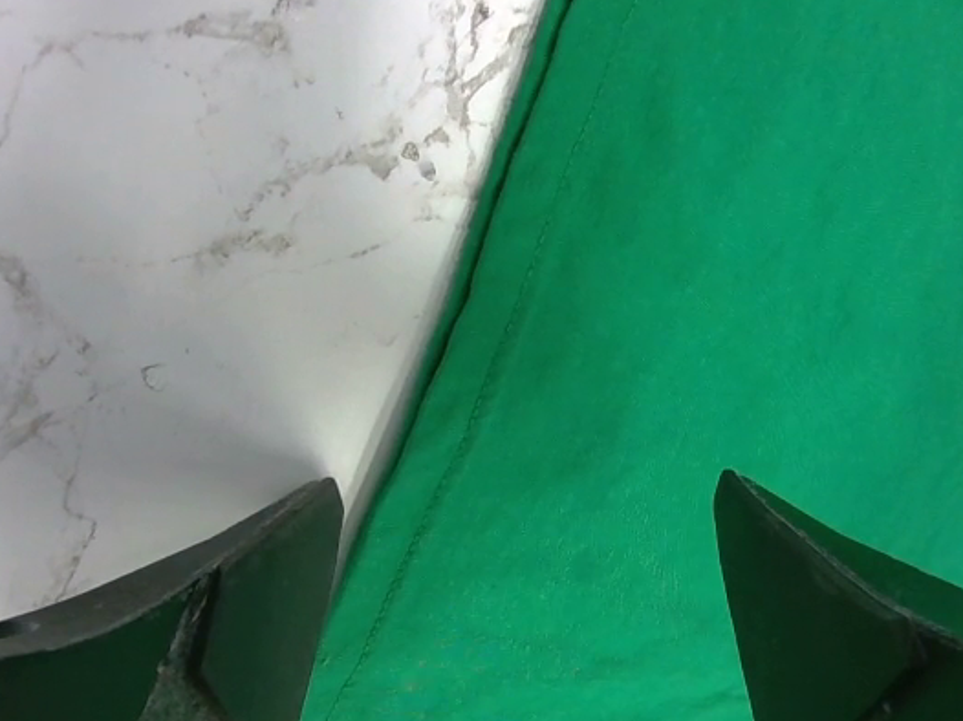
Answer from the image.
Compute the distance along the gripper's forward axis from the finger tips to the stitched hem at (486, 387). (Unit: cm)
2.8 cm forward.
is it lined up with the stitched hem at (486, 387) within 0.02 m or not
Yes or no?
Yes.
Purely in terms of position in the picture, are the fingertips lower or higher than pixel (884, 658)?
Higher.
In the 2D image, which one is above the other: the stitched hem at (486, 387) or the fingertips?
The stitched hem at (486, 387).
